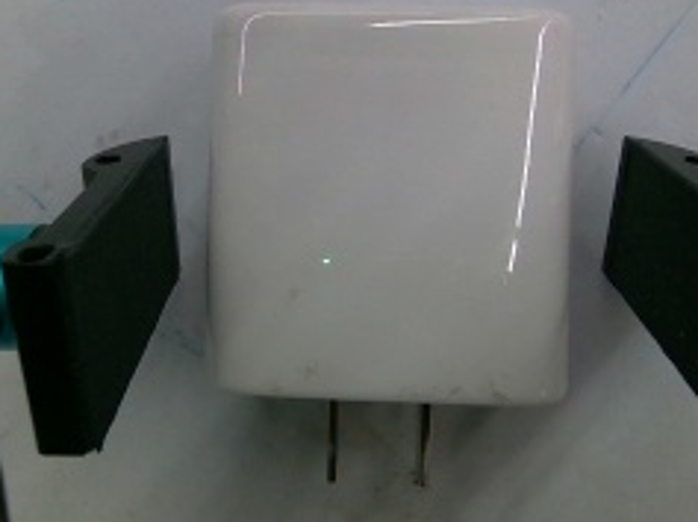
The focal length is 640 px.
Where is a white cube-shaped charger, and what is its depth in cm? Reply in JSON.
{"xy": [390, 151], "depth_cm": 8.0}
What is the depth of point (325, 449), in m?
0.105
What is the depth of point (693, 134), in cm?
10.3
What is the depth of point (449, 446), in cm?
10.5
